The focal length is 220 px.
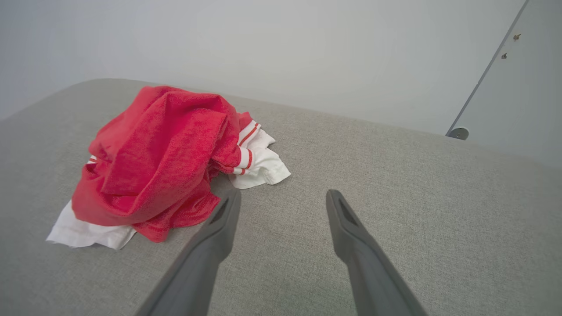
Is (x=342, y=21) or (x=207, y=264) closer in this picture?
(x=207, y=264)

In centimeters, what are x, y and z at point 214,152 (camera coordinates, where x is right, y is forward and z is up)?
(-6.3, 20.5, 0.5)

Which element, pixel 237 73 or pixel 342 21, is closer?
pixel 342 21

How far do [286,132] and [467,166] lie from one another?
10.29 inches

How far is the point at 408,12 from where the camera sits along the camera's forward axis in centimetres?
40.2

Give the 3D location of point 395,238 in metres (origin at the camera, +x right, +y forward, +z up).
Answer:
(0.116, 0.218, -0.081)

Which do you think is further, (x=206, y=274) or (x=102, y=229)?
(x=102, y=229)

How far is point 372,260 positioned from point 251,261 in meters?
0.15

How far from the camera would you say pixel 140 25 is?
589mm

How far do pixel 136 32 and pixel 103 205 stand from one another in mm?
662

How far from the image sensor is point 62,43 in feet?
2.36

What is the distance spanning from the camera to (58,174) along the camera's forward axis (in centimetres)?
29.4

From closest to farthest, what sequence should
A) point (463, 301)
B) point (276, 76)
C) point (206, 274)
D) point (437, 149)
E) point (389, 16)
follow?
point (206, 274) → point (463, 301) → point (437, 149) → point (389, 16) → point (276, 76)

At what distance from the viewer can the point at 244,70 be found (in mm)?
589

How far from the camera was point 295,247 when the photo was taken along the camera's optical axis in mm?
210

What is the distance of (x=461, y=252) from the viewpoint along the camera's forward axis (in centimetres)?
20.8

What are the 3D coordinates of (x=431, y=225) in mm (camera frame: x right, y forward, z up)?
(161, 228, -72)

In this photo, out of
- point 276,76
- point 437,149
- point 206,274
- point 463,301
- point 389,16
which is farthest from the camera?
point 276,76

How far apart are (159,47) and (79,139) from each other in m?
0.39

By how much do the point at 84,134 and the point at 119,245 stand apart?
10.37 inches

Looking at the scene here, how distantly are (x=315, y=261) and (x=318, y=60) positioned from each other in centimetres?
45.7

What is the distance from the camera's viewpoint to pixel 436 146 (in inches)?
12.88

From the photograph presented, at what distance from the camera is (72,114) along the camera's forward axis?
424 millimetres
